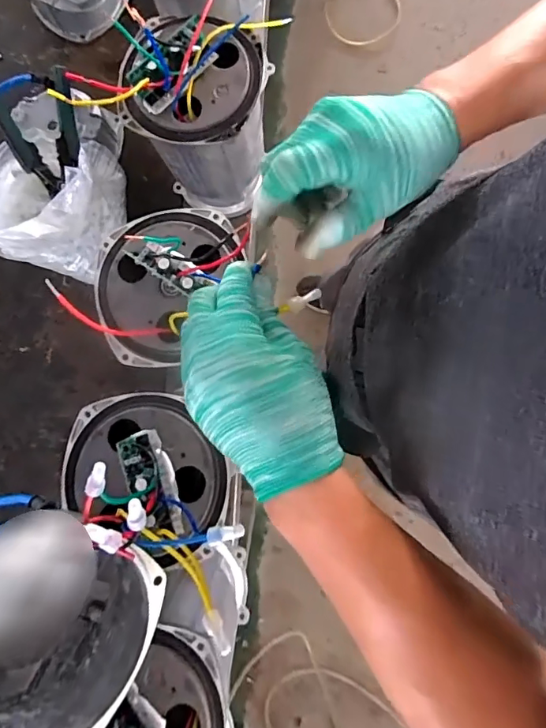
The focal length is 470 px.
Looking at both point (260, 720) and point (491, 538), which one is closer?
point (491, 538)

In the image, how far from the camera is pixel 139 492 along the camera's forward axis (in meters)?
0.353

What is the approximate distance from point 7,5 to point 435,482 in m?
0.927

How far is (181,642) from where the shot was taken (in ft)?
1.325

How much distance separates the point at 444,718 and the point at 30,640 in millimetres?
277

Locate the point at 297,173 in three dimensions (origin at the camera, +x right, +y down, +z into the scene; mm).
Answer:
(14, -117, 259)

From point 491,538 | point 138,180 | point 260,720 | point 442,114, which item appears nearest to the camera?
point 491,538

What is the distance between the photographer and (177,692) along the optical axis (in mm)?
393

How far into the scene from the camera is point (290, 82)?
1457 millimetres

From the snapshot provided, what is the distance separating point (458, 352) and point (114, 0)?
2.408ft

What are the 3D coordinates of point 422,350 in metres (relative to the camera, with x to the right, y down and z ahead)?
(0.097, -0.016, 0.313)

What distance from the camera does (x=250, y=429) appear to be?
28.8cm

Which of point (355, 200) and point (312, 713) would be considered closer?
point (355, 200)

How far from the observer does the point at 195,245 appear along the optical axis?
1.268 feet

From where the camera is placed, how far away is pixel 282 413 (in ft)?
0.923

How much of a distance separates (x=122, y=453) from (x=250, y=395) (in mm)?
138

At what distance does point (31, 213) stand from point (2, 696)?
1.519 ft

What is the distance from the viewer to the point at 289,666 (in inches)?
58.34

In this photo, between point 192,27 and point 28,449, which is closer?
point 192,27

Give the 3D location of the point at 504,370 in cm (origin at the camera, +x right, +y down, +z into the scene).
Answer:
(11.6, -0.2, 24.4)

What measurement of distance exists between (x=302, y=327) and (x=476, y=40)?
5.129 ft

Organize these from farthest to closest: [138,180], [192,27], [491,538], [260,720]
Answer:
[260,720]
[138,180]
[192,27]
[491,538]

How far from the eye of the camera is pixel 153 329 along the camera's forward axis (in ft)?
1.262
